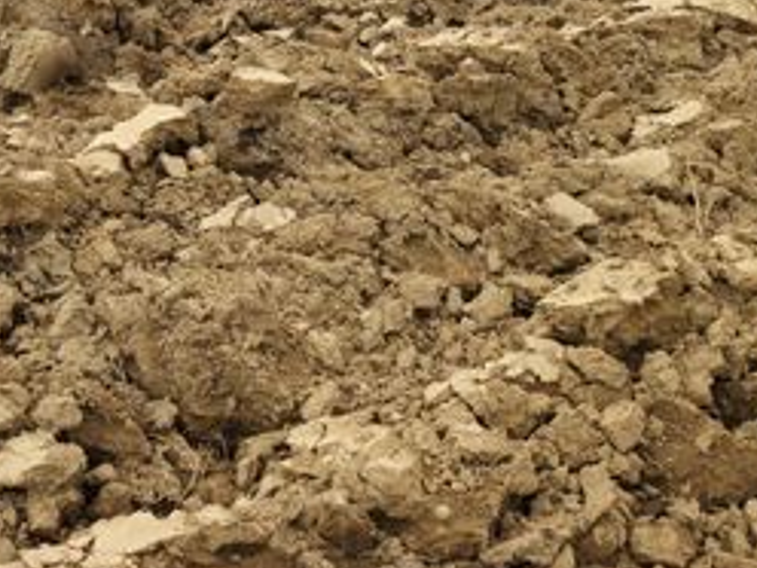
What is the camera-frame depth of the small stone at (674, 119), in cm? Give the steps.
Edge pixels: (631, 134), (708, 105)
True span across the line of sight: about 18.9 cm
Apparent span = sqrt((708 - 631)^2 + (134 - 105)^2) = 82 px
Focal length: about 1190 px
Depth = focal length * true span / apparent span = 1190 * 18.9 / 82 = 274.3 cm
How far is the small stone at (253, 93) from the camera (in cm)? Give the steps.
Edge pixels: (223, 86), (295, 96)
True span across the line of sight: about 16.4 cm
Apparent span = sqrt((295 - 223)^2 + (96 - 86)^2) = 73 px
Depth = focal length * true span / apparent span = 1190 * 16.4 / 73 = 267.3 cm
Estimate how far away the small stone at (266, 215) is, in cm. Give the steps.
Edge pixels: (238, 217), (297, 217)
True span across the line of sight: about 12.3 cm
Apparent span = 297 - 238 = 59 px
Depth = focal length * true span / apparent span = 1190 * 12.3 / 59 = 248.1 cm
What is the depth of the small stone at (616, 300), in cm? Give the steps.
Edge pixels: (538, 319), (689, 292)
True span across the line of sight: about 28.9 cm
Apparent span = sqrt((689 - 538)^2 + (319 - 292)^2) = 153 px
Depth = focal length * true span / apparent span = 1190 * 28.9 / 153 = 224.8 cm
